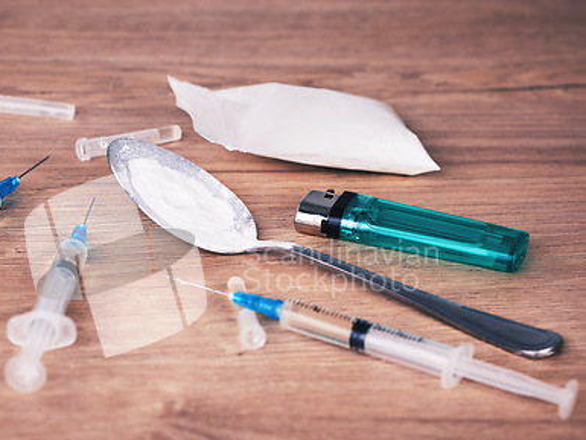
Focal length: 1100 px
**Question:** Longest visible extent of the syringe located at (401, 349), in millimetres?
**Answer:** About 128 millimetres.

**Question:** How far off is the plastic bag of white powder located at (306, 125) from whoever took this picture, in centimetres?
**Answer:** About 42.9 centimetres.

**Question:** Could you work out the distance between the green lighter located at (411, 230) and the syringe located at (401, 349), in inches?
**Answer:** About 2.3 inches.

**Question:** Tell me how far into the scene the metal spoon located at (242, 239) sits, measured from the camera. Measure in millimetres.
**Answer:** About 384 millimetres.

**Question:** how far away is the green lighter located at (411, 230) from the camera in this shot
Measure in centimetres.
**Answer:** About 38.0 centimetres.

